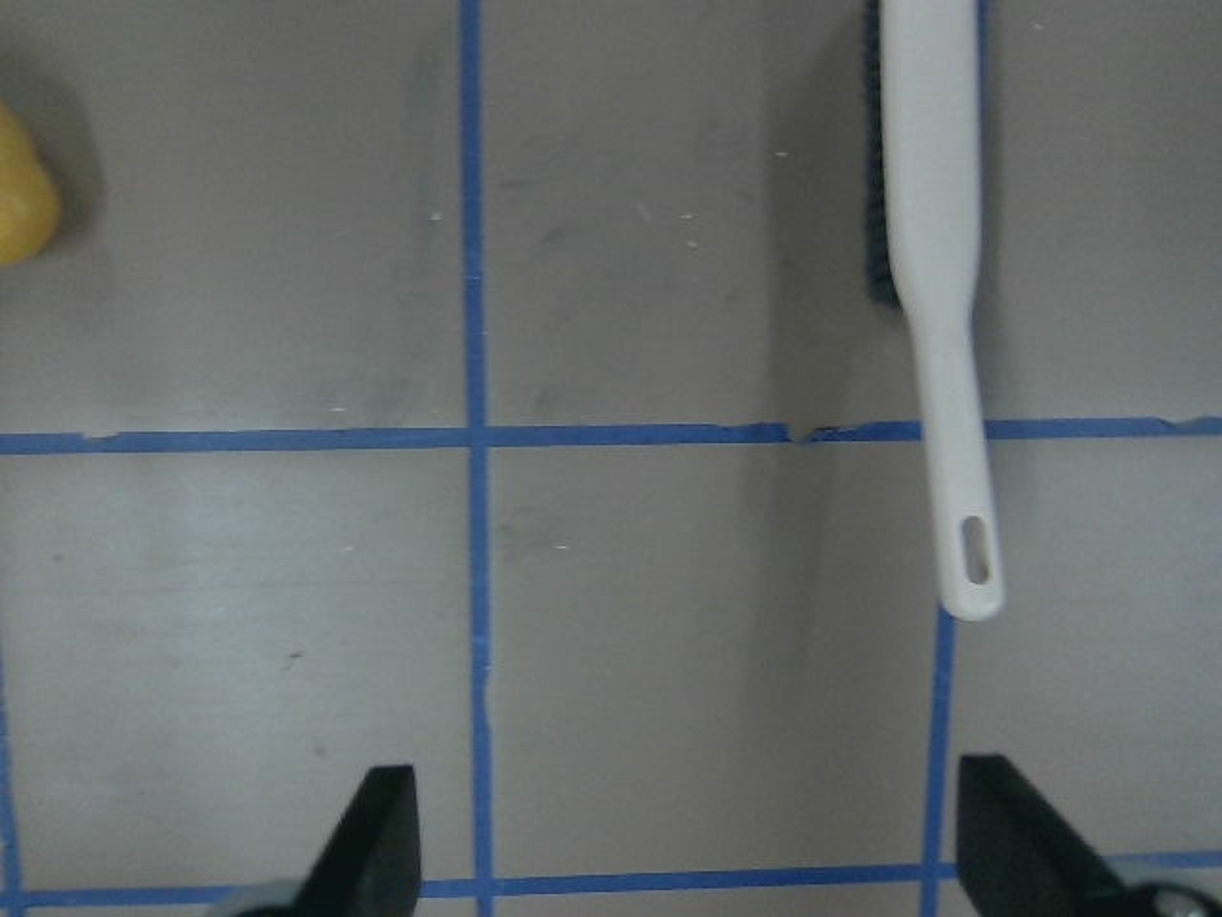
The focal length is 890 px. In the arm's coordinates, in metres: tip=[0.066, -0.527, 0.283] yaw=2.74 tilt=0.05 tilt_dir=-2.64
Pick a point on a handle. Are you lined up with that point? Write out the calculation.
Handle: at (957, 463)
Going straight down, the gripper lands at: (627, 540)
Offset right in the image ≈ 0.136 m
Offset up in the image ≈ 0.040 m
Image right, in the arm's axes = (cos(yaw), sin(yaw)) = (cos(2.74), sin(2.74)) = (-0.920, 0.391)
Image up, in the arm's axes = (-sin(yaw), cos(yaw)) = (-0.391, -0.920)
Move = offset right × image right + offset up × image up = 0.136 × (-0.920, 0.391) + 0.040 × (-0.391, -0.920) = (-0.141, 0.016) m
Target = tip + move = (0.066, -0.527) + (-0.141, 0.016) = (-0.075, -0.511) m
Distance to move = √((-0.141)² + 0.016²) = 0.142 m
Lined up (within 0.02 m)? 0.142 ≥ 0.02, so no
